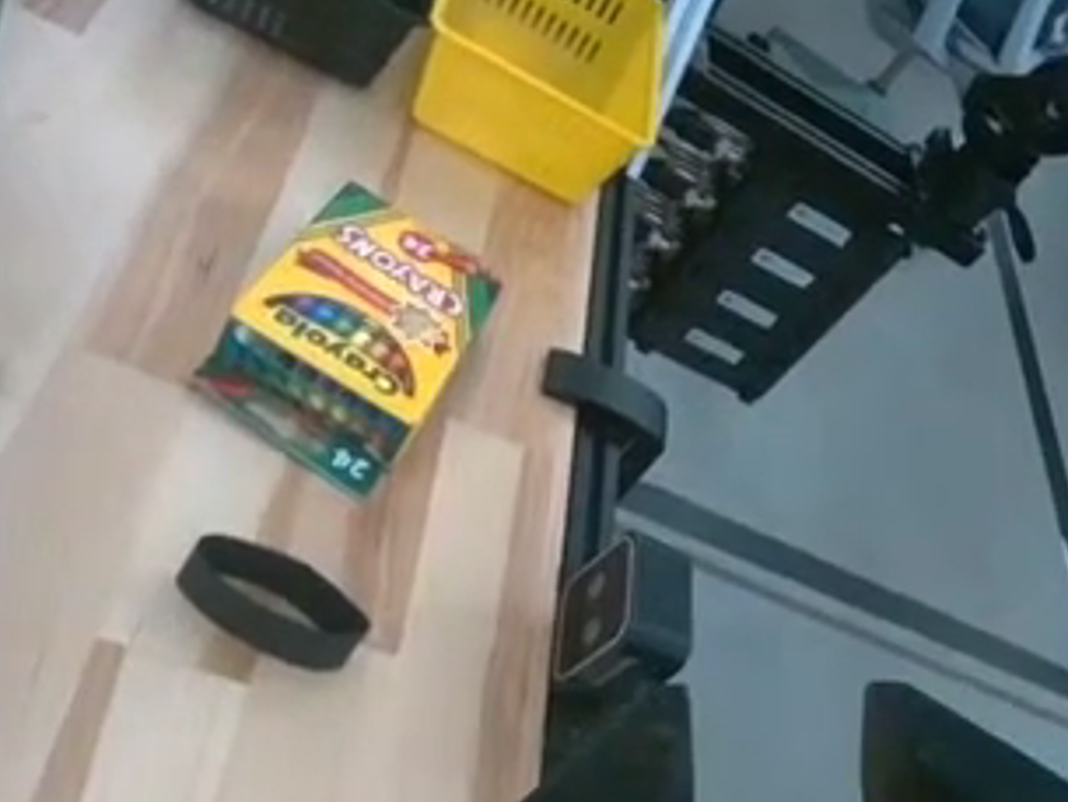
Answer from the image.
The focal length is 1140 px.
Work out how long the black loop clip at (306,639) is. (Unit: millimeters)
54 millimeters
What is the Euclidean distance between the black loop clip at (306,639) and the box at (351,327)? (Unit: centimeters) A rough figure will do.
12 centimeters
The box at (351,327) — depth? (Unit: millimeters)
403 millimeters
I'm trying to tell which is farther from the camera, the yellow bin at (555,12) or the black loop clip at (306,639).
the yellow bin
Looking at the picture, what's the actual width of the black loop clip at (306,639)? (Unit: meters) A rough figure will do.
0.03 meters
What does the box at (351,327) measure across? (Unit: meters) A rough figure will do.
0.07 meters
